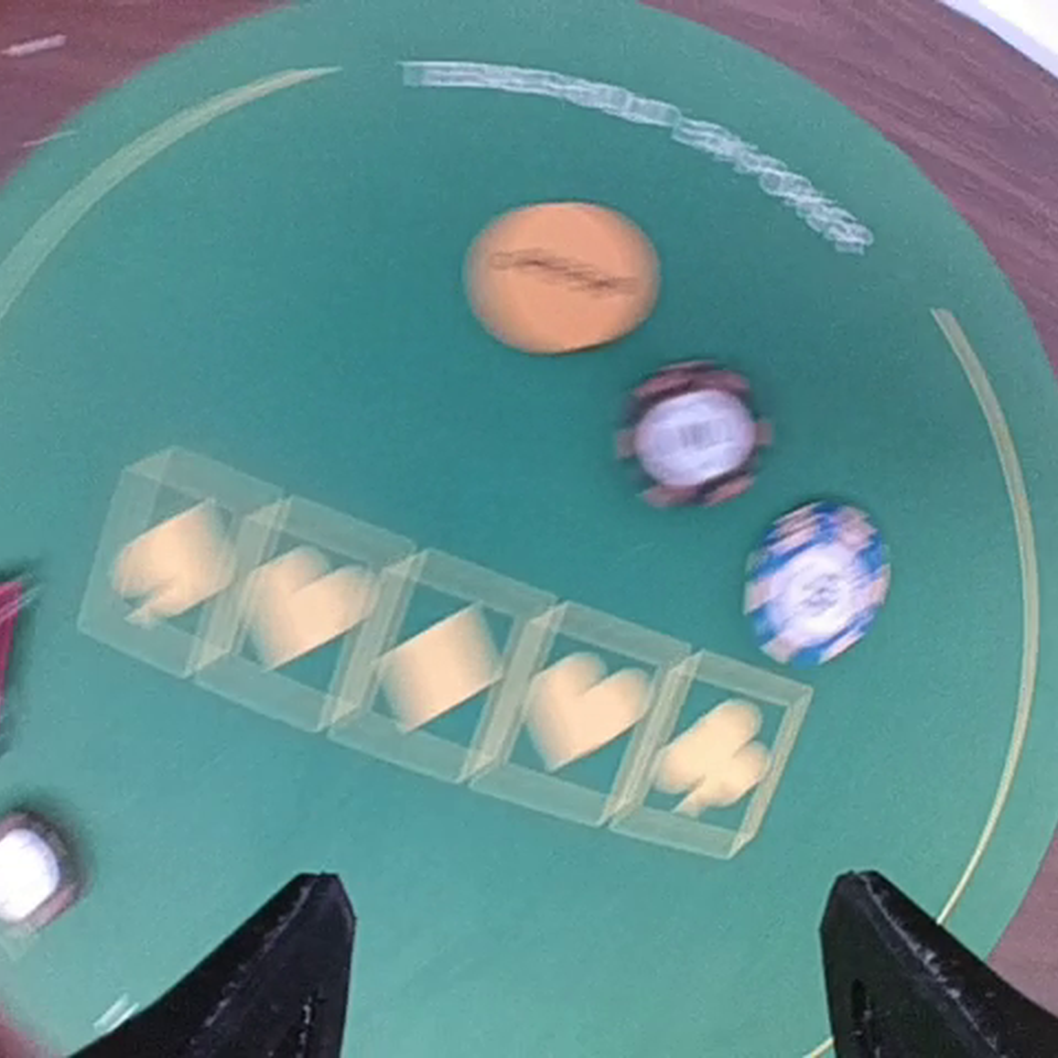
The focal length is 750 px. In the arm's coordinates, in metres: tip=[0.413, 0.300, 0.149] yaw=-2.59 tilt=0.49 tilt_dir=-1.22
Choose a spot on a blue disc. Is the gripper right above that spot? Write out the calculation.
Blue disc: pixel (816, 574)
Where the gripper would land: (541, 731)
Offset right in the image ≈ 0.085 m
Offset up in the image ≈ 0.047 m
Image right, in the arm's axes = (cos(yaw), sin(yaw)) = (cos(-2.59), sin(-2.59)) = (-0.852, -0.524)
Image up, in the arm's axes = (-sin(yaw), cos(yaw)) = (0.524, -0.852)
Move = offset right · image right + offset up · image up = 0.085 · (-0.852, -0.524) + 0.047 · (0.524, -0.852) = (-0.048, -0.085) m
New position = tip + move = (0.413, 0.300) + (-0.048, -0.085) = (0.365, 0.215) m
Length of the move = √((-0.048)² + (-0.085)²) = 0.098 m
Lined up (within 0.02 m)? 0.098 ≥ 0.02, so no
